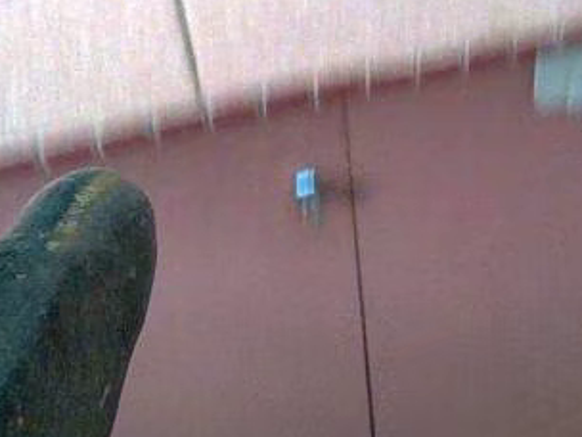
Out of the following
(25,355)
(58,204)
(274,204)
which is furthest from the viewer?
(274,204)

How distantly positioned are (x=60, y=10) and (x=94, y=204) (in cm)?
18.1

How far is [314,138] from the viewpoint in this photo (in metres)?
0.37

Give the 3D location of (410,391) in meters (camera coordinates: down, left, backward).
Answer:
(0.117, -0.082, -0.527)

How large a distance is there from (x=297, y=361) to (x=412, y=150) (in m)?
0.16

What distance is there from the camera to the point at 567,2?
0.29 m

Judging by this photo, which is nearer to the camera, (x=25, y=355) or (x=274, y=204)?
(x=25, y=355)

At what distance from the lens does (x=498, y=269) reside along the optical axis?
18.36 inches

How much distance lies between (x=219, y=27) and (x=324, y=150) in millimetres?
125

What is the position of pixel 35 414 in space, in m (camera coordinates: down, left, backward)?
(0.017, 0.022, -0.068)

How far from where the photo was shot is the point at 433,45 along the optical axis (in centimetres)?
28.9

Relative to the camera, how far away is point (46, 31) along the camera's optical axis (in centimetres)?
25.5

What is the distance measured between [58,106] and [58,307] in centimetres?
21.5

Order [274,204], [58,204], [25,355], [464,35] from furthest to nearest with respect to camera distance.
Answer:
[274,204] > [464,35] > [58,204] > [25,355]

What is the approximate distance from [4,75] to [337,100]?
6.19 inches

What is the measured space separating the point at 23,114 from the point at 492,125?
0.23 meters

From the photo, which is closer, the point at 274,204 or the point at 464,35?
the point at 464,35

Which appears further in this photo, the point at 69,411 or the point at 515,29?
the point at 515,29

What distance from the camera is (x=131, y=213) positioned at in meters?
0.10

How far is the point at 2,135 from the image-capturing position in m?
0.28

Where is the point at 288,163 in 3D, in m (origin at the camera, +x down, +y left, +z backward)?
(-0.028, 0.001, -0.380)

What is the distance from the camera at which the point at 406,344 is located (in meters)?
0.49

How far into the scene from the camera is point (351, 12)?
274 millimetres
